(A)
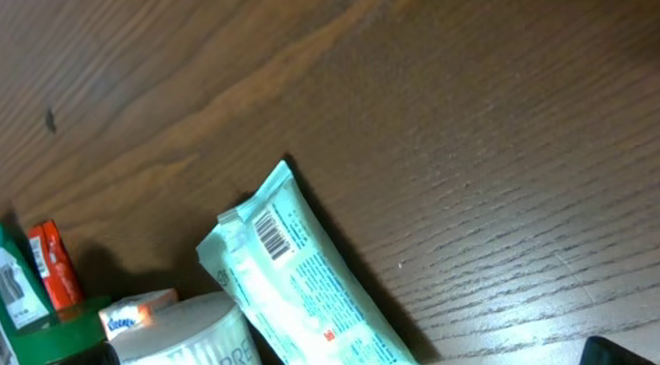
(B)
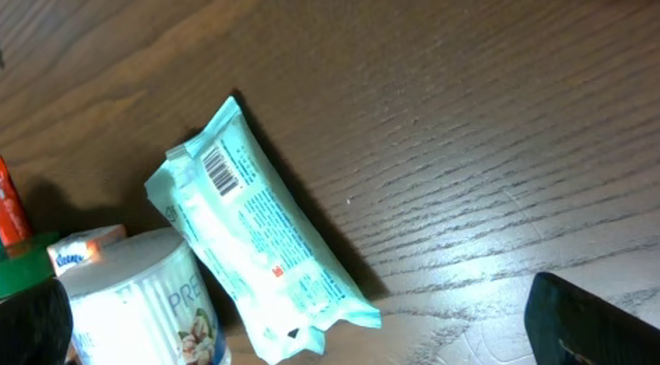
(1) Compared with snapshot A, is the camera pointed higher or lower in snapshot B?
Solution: lower
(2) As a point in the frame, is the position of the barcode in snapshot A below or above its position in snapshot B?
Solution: below
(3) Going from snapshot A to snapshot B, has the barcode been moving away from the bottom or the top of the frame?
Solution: the bottom
